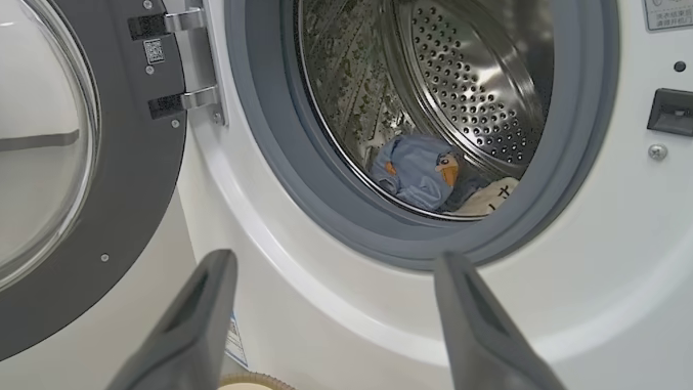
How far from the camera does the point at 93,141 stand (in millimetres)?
441

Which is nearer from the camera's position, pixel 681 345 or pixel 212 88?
pixel 681 345

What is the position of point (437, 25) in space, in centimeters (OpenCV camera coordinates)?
(11.6, -21.8, 64.1)

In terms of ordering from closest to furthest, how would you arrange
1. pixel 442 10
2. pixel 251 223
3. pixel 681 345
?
pixel 681 345, pixel 251 223, pixel 442 10

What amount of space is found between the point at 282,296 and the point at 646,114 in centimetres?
38.0

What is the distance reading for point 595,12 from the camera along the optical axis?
0.252 metres

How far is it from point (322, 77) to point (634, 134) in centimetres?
34.3

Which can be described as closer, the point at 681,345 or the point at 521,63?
the point at 681,345

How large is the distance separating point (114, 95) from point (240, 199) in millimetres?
163

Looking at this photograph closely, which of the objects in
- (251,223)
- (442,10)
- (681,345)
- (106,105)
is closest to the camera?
(681,345)

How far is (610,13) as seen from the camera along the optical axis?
0.250m

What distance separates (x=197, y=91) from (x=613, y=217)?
0.367m

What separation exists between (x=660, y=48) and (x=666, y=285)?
0.122 metres

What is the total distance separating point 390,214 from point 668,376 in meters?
0.241

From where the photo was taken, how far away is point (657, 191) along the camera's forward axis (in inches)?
10.54

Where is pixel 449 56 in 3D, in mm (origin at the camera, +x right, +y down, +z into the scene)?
(132, -178, 645)

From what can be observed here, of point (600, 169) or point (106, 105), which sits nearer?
point (600, 169)

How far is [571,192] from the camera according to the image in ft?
0.990

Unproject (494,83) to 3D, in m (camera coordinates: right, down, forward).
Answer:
(0.186, -0.141, 0.634)

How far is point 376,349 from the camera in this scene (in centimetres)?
45.6

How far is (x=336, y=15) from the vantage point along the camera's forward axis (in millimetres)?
580

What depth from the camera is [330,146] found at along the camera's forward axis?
0.516 metres

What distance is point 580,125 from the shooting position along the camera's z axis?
10.97 inches
